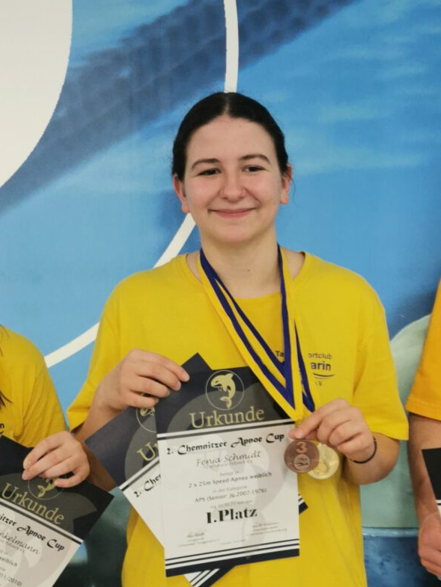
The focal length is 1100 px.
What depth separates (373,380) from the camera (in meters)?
2.00

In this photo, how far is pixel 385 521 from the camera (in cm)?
250

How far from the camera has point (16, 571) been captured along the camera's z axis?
1.89 m

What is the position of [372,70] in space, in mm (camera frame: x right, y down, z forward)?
(332, -482, 2436)

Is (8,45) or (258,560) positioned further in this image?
(8,45)

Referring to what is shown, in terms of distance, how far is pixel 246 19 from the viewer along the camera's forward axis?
94.9 inches

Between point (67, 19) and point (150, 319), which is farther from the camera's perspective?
point (67, 19)

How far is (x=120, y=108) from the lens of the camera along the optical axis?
2405 millimetres

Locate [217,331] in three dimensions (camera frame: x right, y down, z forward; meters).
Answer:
(0.00, 0.07, 1.94)

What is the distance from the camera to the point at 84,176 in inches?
94.9

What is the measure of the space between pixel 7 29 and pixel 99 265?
0.52 m

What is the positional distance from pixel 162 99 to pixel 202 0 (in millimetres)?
221

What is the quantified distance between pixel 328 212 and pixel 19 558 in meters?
1.04

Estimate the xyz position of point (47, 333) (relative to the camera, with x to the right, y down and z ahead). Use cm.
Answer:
(-38, 9, 243)

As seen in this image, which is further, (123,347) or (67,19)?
(67,19)

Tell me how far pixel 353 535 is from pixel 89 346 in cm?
77

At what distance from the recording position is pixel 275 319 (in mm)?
1963

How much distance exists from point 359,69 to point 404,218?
0.34 m

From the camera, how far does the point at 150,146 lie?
2.41 m

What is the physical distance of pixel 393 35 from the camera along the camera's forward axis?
95.9 inches

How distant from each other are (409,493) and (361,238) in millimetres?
597
